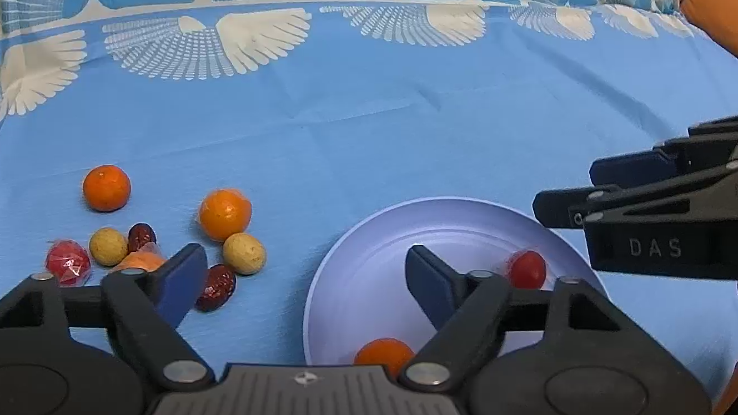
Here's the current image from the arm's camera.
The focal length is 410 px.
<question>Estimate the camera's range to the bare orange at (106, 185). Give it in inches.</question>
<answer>11.0 in</answer>
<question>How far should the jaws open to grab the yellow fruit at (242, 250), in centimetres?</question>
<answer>2.8 cm</answer>
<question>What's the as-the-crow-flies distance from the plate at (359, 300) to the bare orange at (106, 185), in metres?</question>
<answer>0.196 m</answer>
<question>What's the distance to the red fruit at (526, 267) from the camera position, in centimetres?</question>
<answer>22.7 cm</answer>
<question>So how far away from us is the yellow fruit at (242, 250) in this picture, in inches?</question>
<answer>9.8 in</answer>
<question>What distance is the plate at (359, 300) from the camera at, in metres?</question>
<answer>0.237 m</answer>
